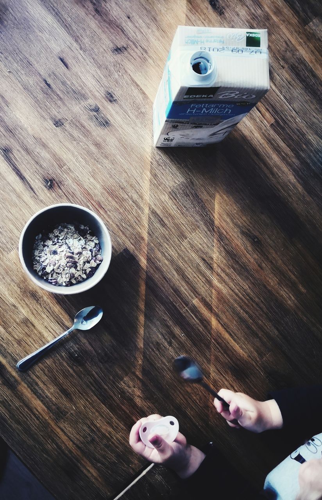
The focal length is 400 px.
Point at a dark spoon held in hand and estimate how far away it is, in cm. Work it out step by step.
Location: (196, 377)
Edges: (176, 357), (237, 421)
Size in pixels = √((237 - 176)² + (421 - 357)²) = 88 px
Actual size ≈ 12.0 cm
Distance from the camera = focal length × actual size / size in pixels = 400 × 12.0 / 88 = 54.5 cm
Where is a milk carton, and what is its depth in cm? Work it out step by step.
Location: (209, 84)
Edges: (159, 146), (254, 30)
Size in pixels = √((254 - 159)² + (146 - 30)²) = 150 px
Actual size ≈ 16.4 cm
Distance from the camera = focal length × actual size / size in pixels = 400 × 16.4 / 150 = 43.7 cm
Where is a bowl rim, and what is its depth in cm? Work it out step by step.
Location: (67, 288)
Edges: (39, 210), (89, 289)
Size in pixels = √((89 - 39)² + (289 - 210)²) = 93 px
Actual size ≈ 11.0 cm
Distance from the camera = focal length × actual size / size in pixels = 400 × 11.0 / 93 = 47.3 cm
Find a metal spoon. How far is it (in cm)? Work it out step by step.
Location: (79, 324)
Edges: (18, 368), (101, 307)
Size in pixels = √((101 - 18)² + (368 - 307)²) = 103 px
Actual size ≈ 13.6 cm
Distance from the camera = focal length × actual size / size in pixels = 400 × 13.6 / 103 = 52.8 cm
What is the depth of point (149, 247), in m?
0.555
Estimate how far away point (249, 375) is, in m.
0.564
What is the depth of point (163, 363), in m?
0.547
